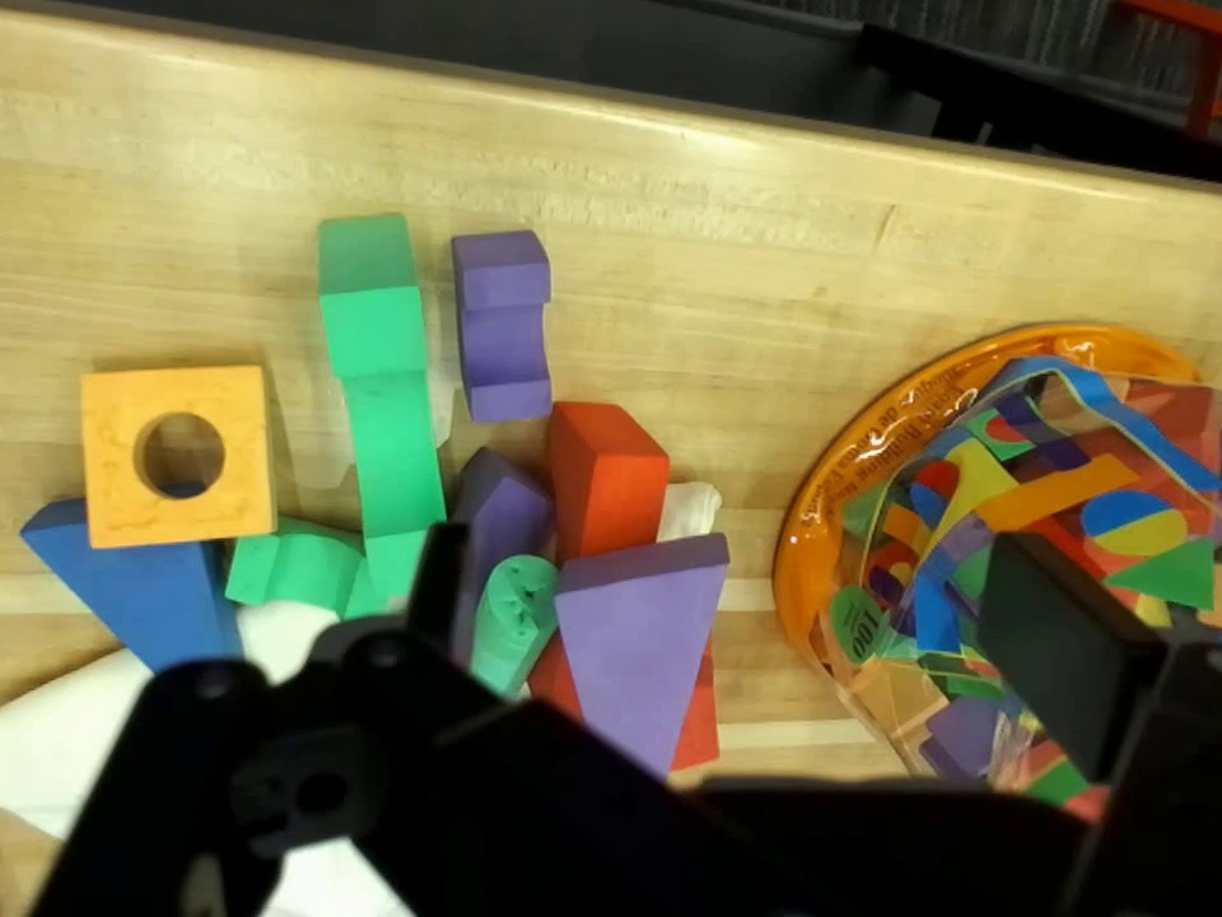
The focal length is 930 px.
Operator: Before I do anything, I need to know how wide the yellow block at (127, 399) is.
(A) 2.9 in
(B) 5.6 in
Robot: A
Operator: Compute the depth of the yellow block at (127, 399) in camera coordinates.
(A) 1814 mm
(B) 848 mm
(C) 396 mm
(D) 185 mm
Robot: C
